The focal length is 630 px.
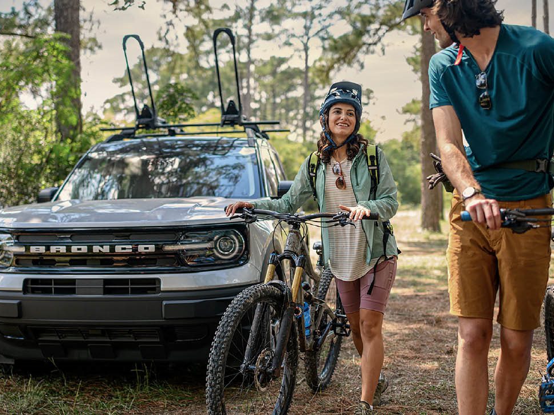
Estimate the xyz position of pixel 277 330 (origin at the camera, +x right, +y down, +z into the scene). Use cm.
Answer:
(0, 69, 353)

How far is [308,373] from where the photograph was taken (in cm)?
427

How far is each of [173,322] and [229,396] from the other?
630mm

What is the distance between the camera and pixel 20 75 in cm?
791

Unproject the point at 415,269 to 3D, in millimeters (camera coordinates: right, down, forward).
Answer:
(2440, 1101, 11213)

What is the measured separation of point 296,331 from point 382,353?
20.8 inches

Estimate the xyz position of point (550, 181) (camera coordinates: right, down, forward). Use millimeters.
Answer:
(1246, -120, 2923)

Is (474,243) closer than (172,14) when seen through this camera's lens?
Yes

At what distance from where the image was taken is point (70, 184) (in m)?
5.29

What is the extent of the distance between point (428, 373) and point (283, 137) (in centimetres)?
3382

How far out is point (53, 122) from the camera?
8.62 meters

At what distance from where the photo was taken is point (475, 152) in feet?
9.50

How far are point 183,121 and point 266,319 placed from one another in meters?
7.67

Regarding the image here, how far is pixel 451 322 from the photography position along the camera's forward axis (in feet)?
23.1

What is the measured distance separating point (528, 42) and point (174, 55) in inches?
602

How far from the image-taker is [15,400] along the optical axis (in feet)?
13.3

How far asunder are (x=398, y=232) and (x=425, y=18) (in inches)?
712

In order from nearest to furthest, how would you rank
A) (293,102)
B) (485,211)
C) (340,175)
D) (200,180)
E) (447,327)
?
(485,211), (340,175), (200,180), (447,327), (293,102)

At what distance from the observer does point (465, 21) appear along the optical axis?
9.00 feet

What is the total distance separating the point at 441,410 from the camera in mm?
4067

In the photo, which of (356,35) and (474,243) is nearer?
(474,243)

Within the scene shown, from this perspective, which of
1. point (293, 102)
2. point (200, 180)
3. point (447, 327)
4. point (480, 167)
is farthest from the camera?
point (293, 102)
